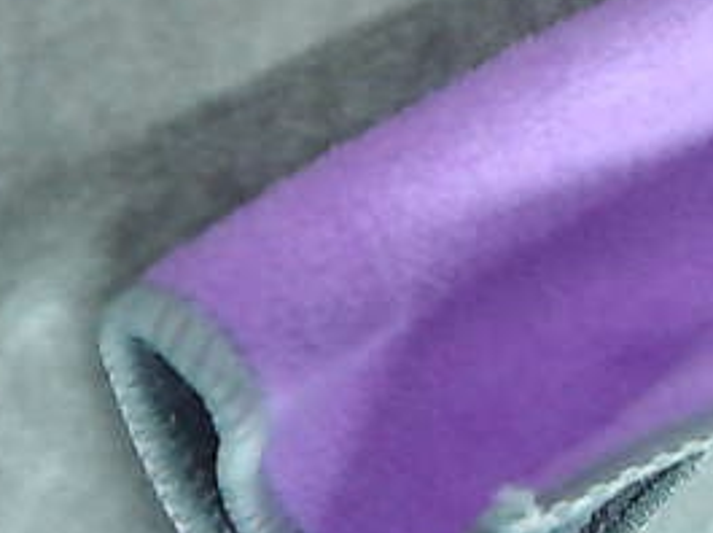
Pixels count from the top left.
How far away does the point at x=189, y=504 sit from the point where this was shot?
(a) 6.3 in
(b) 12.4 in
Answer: a
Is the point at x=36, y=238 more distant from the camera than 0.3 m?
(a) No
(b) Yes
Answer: a
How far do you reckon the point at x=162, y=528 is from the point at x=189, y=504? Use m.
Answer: 0.010 m
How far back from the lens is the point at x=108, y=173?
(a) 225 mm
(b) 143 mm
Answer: b
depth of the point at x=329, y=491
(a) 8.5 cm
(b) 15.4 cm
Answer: b
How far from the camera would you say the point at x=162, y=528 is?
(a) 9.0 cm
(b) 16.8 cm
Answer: b
